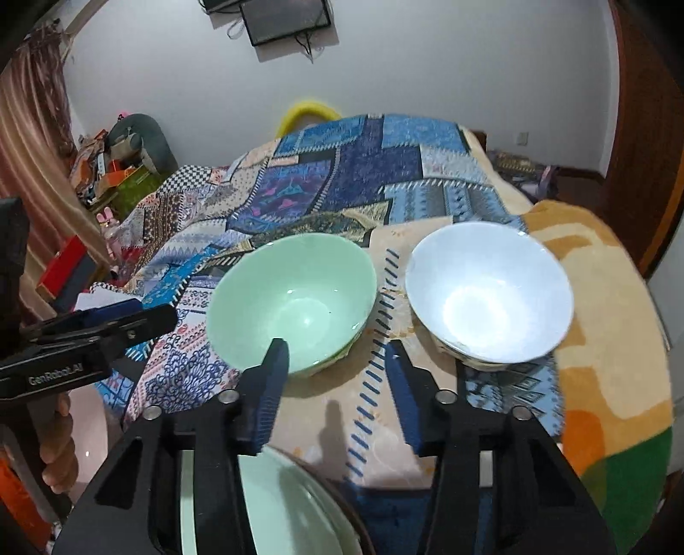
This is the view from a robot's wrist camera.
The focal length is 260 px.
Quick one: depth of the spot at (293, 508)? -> 119 millimetres
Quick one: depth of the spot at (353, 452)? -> 149 millimetres
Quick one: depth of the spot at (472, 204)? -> 342 millimetres
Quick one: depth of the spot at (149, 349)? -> 271 millimetres
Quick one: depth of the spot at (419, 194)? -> 377 millimetres
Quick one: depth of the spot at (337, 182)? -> 520 millimetres
